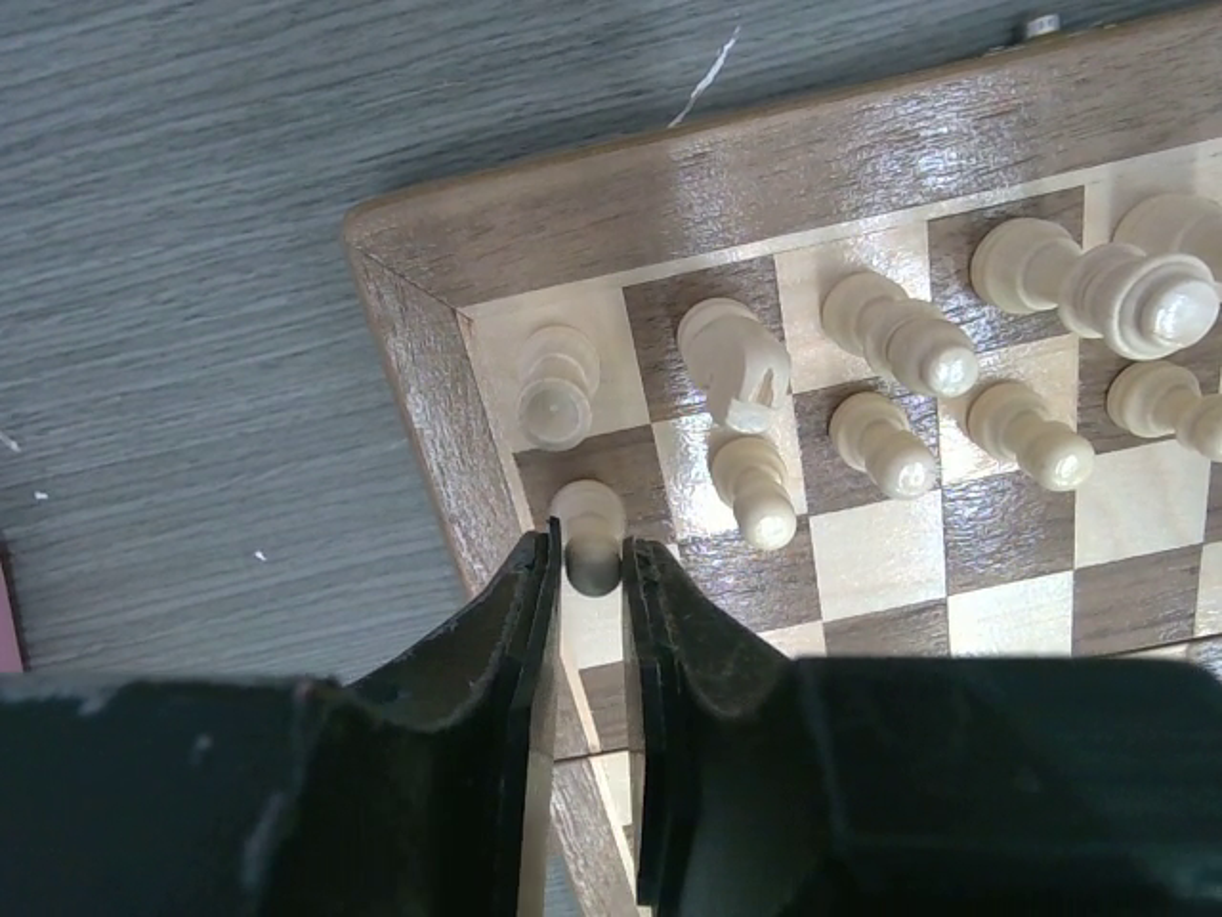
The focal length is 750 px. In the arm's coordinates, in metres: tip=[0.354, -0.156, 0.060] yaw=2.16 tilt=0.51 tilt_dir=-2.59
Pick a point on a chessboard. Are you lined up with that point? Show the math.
Chessboard: at (757, 209)
Spot straight below the gripper: (595, 554)
Offset right in the picture ≈ 0.031 m
Offset up in the picture ≈ 0.065 m
Picture right, in the arm's axes = (cos(yaw), sin(yaw)) = (cos(2.16), sin(2.16)) = (-0.556, 0.831)
Picture up, in the arm's axes = (-sin(yaw), cos(yaw)) = (-0.831, -0.556)
Move = offset right · picture right + offset up · picture up = 0.031 · (-0.556, 0.831) + 0.065 · (-0.831, -0.556) = (-0.071, -0.010) m
Target = tip + move = (0.354, -0.156) + (-0.071, -0.010) = (0.283, -0.166) m
Length of the move = √((-0.071)² + (-0.010)²) = 0.072 m
Lined up (within 0.02 m)? 0.072 ≥ 0.02, so no
